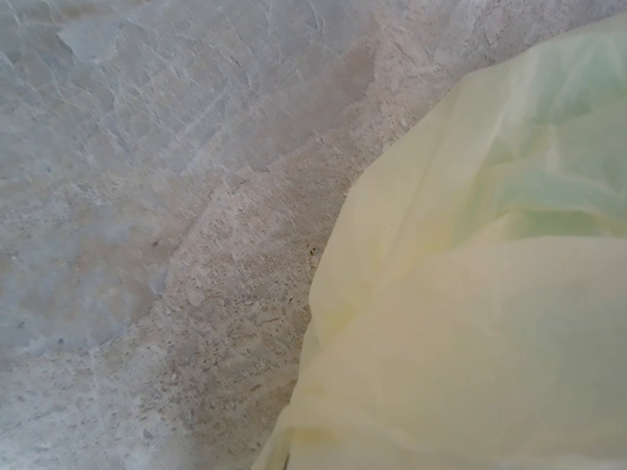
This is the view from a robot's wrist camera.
The depth at the surface at 304,254 is 14.1 cm.
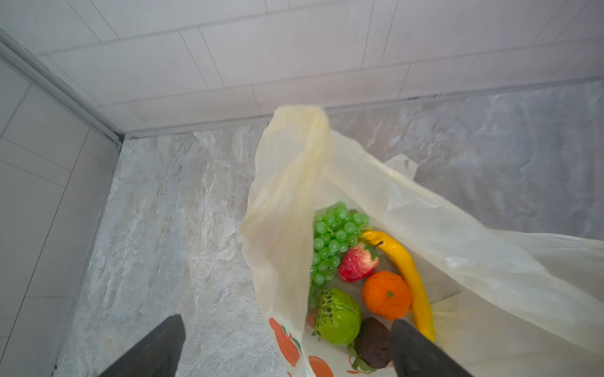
The depth at the surface at 333,47 is 43.3 cm.
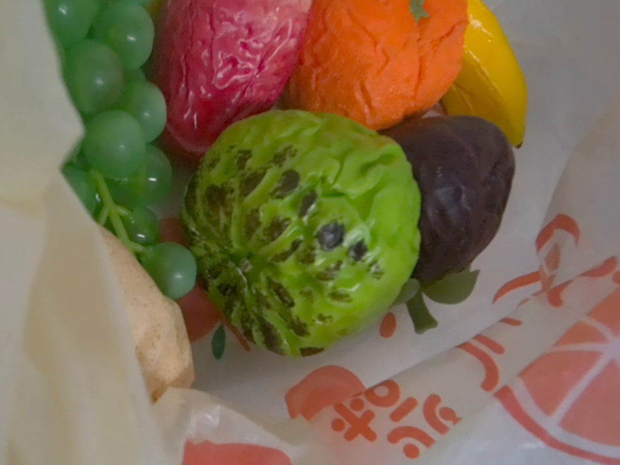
The depth at the surface at 381,187 is 14.7 cm.
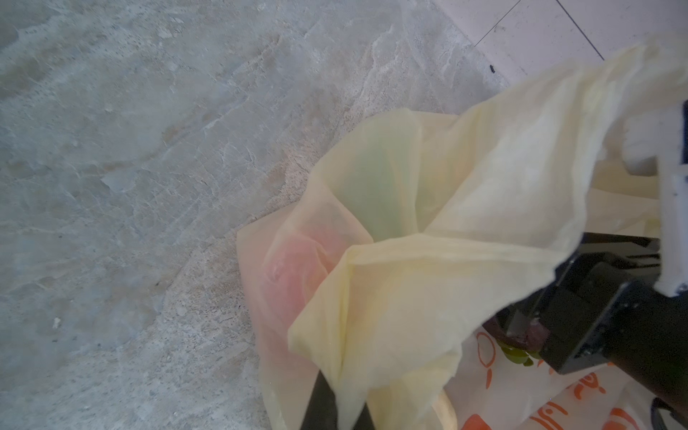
The depth at the surface at 386,14 is 26.7 cm.
